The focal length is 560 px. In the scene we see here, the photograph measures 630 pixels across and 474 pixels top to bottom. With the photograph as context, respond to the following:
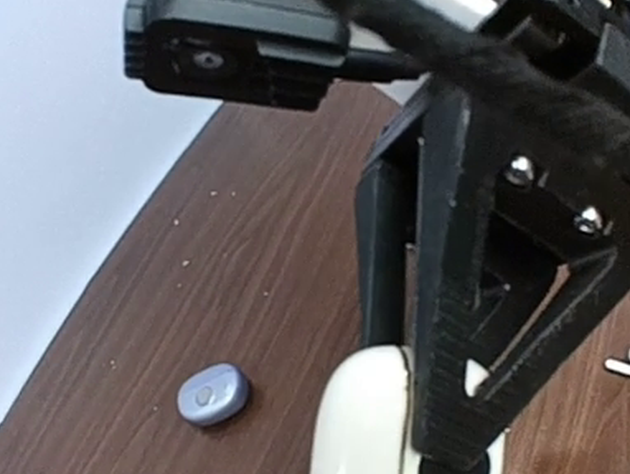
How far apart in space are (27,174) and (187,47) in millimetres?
612

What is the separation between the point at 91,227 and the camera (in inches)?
28.20

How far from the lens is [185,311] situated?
1.820ft

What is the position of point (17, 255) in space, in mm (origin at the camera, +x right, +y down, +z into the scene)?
(-371, 19, 626)

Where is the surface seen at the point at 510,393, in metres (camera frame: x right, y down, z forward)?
(0.042, 0.033, 0.110)

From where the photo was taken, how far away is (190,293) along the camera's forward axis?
1.871 ft

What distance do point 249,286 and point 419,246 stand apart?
42.8cm

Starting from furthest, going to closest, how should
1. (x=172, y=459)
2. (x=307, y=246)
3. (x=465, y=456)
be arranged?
(x=307, y=246) > (x=172, y=459) > (x=465, y=456)

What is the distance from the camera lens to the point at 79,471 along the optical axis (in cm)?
46.5

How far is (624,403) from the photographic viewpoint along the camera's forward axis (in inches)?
11.88

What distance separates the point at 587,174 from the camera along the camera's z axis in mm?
113

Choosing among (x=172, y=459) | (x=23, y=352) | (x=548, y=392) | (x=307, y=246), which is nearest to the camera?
(x=548, y=392)

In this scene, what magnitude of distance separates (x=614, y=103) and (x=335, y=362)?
348 mm

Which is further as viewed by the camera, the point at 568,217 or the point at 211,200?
the point at 211,200

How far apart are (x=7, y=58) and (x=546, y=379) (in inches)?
27.84

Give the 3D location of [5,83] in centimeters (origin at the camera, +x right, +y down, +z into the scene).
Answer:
(-38.6, -19.4, 60.6)

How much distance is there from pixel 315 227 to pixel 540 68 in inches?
17.36

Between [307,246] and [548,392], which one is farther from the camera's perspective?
[307,246]

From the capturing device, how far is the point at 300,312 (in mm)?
482

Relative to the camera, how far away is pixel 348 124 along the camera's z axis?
2.154 ft

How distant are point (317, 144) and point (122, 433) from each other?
389mm

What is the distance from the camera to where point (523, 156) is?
0.112m

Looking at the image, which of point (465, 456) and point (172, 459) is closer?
point (465, 456)
